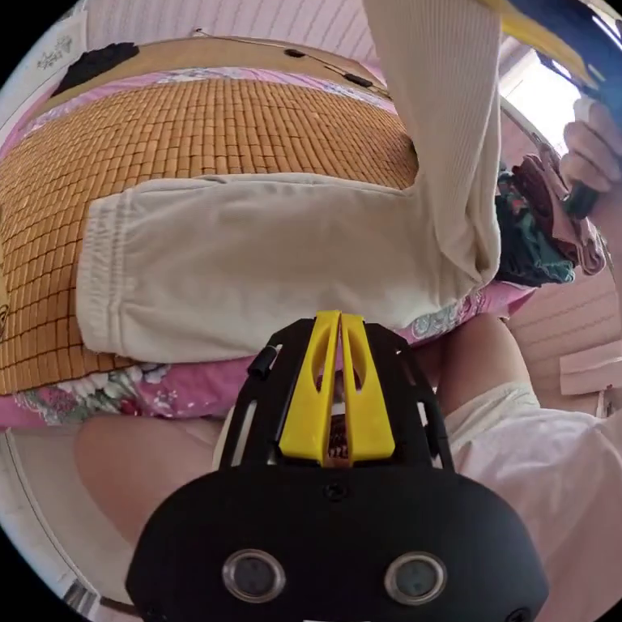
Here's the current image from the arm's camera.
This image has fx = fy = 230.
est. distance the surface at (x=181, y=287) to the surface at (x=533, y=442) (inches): 21
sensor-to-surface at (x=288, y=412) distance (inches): 3
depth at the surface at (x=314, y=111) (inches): 24
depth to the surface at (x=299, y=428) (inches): 3
